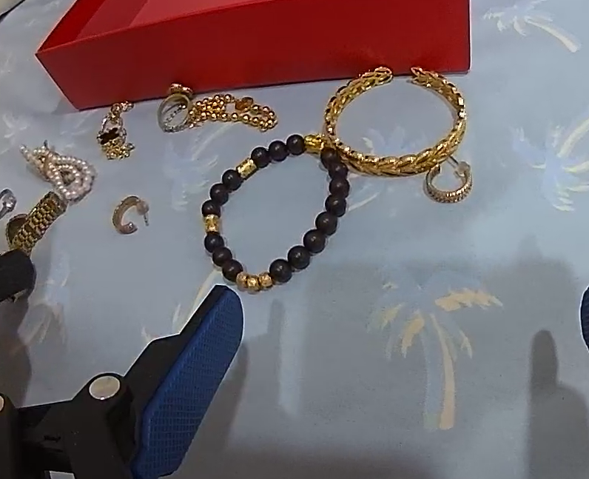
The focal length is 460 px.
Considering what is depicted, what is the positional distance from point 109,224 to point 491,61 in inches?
7.77

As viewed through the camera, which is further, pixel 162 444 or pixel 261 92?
pixel 261 92

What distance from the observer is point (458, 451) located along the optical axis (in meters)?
0.121

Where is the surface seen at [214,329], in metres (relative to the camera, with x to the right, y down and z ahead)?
(-0.020, 0.022, 0.109)

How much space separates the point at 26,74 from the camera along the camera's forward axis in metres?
0.332

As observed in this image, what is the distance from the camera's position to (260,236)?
0.590 feet

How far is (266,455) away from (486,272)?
96 mm

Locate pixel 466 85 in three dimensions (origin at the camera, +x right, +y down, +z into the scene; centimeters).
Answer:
(7.5, -6.8, 18.3)

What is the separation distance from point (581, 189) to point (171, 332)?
6.47 inches

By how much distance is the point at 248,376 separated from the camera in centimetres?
15.4

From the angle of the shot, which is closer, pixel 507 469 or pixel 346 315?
pixel 507 469

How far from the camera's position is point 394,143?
0.181 m

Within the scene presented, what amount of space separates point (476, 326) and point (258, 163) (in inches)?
4.34

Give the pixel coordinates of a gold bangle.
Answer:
(396, 126)

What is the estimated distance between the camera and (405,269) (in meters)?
0.154

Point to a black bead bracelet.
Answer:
[282,209]

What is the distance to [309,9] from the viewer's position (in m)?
0.173

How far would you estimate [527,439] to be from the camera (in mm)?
115

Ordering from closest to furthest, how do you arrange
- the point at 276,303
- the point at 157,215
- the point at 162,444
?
the point at 162,444
the point at 276,303
the point at 157,215
